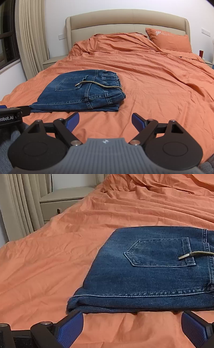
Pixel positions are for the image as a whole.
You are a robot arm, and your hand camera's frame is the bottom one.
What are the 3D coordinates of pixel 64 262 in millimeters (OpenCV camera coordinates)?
(-91, 3, 418)

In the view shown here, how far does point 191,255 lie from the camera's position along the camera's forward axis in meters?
0.328

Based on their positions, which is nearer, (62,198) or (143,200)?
(143,200)

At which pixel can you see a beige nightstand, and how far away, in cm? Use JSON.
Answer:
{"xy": [61, 202], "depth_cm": 134.9}

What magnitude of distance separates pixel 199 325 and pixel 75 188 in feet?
5.428

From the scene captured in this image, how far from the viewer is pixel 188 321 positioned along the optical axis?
4.52 inches

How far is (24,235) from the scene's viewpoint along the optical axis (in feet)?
4.267

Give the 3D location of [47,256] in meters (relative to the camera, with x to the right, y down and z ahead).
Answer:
(-0.136, -0.010, 0.440)

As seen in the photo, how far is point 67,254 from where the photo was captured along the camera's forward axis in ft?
1.467

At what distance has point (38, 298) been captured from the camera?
0.331m

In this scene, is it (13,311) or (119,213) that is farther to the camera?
(119,213)

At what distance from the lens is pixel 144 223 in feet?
1.840

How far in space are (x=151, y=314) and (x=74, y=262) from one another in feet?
0.690

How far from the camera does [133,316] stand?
277mm

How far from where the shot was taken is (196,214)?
0.573 meters

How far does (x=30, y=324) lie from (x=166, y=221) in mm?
451

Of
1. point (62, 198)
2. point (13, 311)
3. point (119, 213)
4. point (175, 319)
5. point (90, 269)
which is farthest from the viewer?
point (62, 198)

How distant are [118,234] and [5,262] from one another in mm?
277
